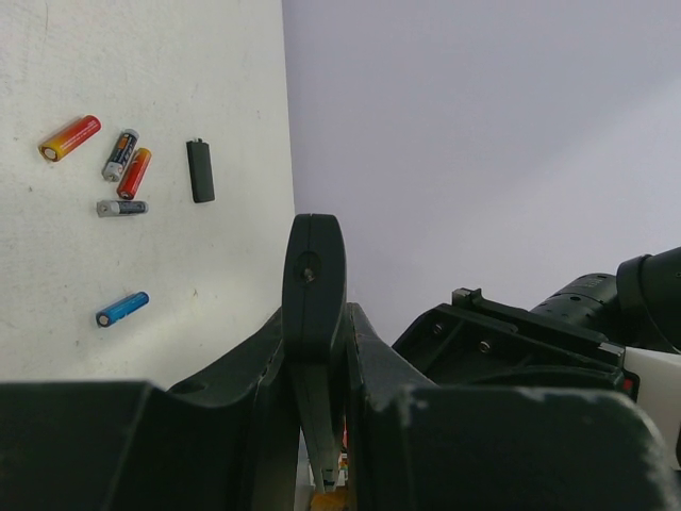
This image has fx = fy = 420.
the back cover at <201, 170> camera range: 39.8 centimetres
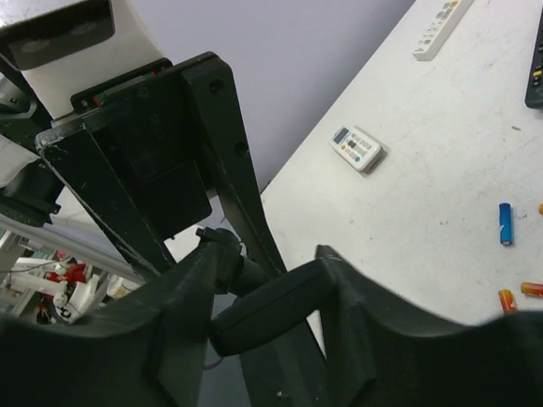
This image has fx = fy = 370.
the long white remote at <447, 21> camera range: 57.1 centimetres
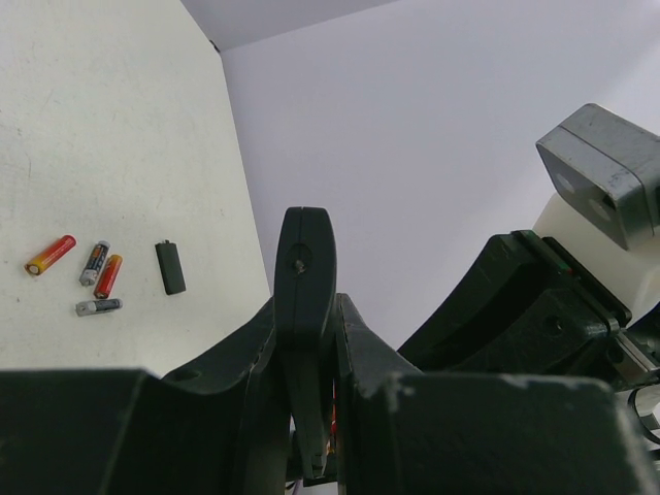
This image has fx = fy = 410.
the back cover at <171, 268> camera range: 44.4 centimetres
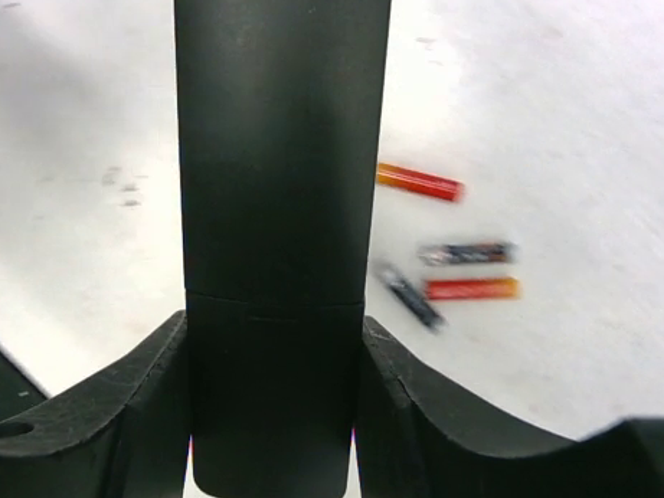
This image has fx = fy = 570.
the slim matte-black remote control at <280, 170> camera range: 11.0 centimetres
